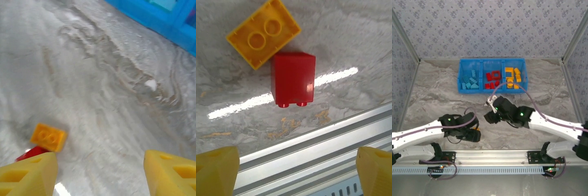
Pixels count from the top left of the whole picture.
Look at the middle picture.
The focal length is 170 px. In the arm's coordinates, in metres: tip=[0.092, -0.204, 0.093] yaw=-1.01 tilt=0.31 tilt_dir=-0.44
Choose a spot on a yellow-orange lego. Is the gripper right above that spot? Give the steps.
Yellow-orange lego: pixel (263, 31)
Spot straight below the gripper: (275, 104)
Gap right in the picture: about -0.010 m
Gap up in the picture: about 0.067 m
Picture right, in the arm's axes = (cos(yaw), sin(yaw)) = (cos(-1.01), sin(-1.01)) = (0.532, -0.847)
Picture up, in the arm's axes = (-sin(yaw), cos(yaw)) = (0.847, 0.532)
Move = gap right * picture right + gap up * picture up = -0.010 * (0.532, -0.847) + 0.067 * (0.847, 0.532) = (0.051, 0.044) m
Target = tip + move = (0.092, -0.204) + (0.051, 0.044) = (0.143, -0.160) m
Distance to move = sqrt(0.051^2 + 0.044^2) = 0.067 m
Lined up (within 0.02 m)? 0.067 >= 0.02, so no
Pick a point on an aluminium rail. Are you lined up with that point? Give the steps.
Aluminium rail: pixel (337, 134)
Spot straight below the gripper: (275, 104)
Gap right in the picture: about 0.073 m
Gap up in the picture: about -0.047 m
Picture right, in the arm's axes = (cos(yaw), sin(yaw)) = (cos(-1.01), sin(-1.01)) = (0.532, -0.847)
Picture up, in the arm's axes = (-sin(yaw), cos(yaw)) = (0.847, 0.532)
Move = gap right * picture right + gap up * picture up = 0.073 * (0.532, -0.847) + (-0.047) * (0.847, 0.532) = (-0.001, -0.087) m
Target = tip + move = (0.092, -0.204) + (-0.001, -0.087) = (0.091, -0.291) m
Distance to move = sqrt((-0.001)^2 + (-0.087)^2) = 0.087 m
Lined up (within 0.02 m)? 0.087 >= 0.02, so no
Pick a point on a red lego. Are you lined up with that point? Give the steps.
Red lego: pixel (293, 78)
Spot straight below the gripper: (275, 104)
Gap right in the picture: about 0.011 m
Gap up in the picture: about 0.032 m
Picture right, in the arm's axes = (cos(yaw), sin(yaw)) = (cos(-1.01), sin(-1.01)) = (0.532, -0.847)
Picture up, in the arm's axes = (-sin(yaw), cos(yaw)) = (0.847, 0.532)
Move = gap right * picture right + gap up * picture up = 0.011 * (0.532, -0.847) + 0.032 * (0.847, 0.532) = (0.033, 0.008) m
Target = tip + move = (0.092, -0.204) + (0.033, 0.008) = (0.125, -0.196) m
Distance to move = sqrt(0.033^2 + 0.008^2) = 0.034 m
Lined up (within 0.02 m)? 0.034 >= 0.02, so no
